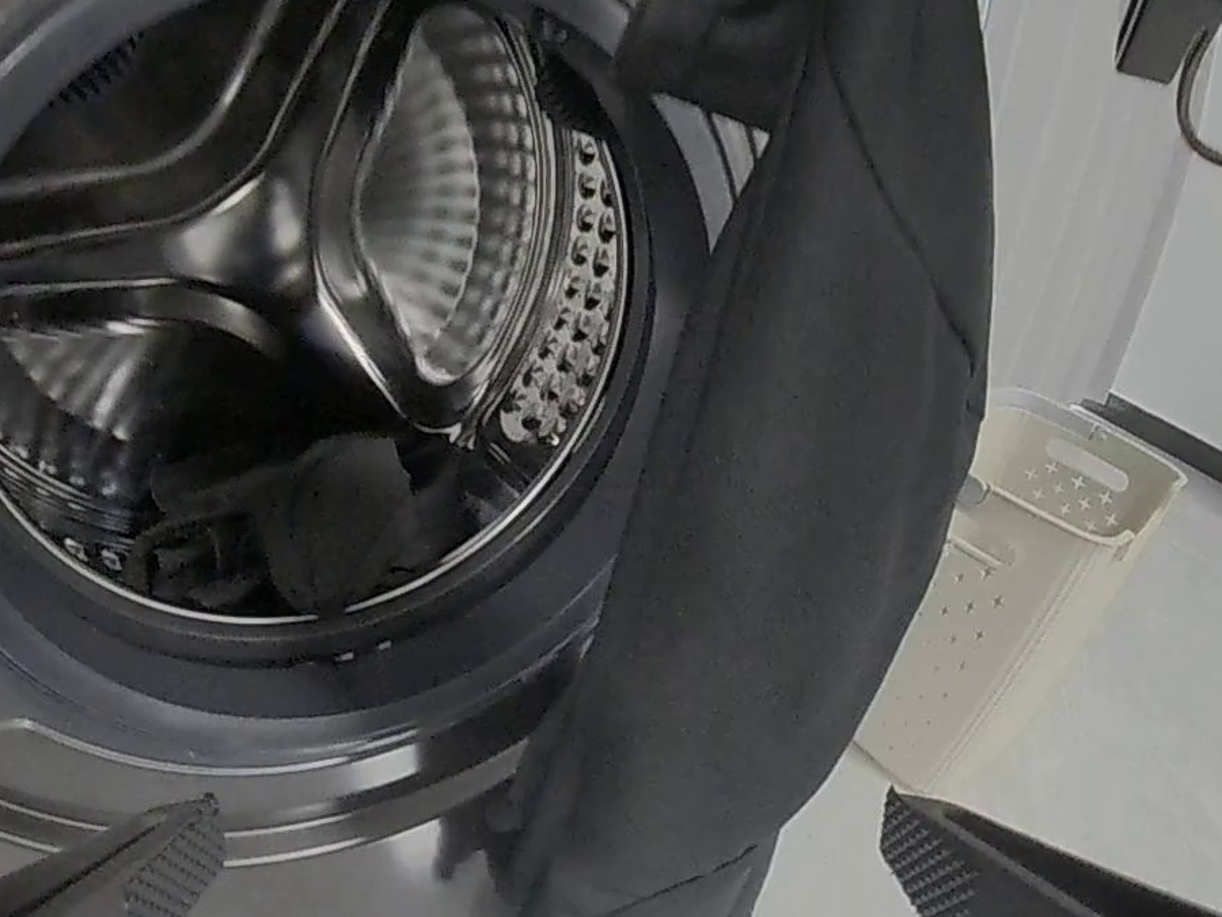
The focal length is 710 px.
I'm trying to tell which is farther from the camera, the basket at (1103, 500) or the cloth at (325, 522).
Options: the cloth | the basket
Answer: the basket
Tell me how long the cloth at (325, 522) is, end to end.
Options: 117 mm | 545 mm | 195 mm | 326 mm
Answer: 195 mm
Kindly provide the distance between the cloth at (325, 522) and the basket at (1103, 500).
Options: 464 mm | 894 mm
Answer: 894 mm
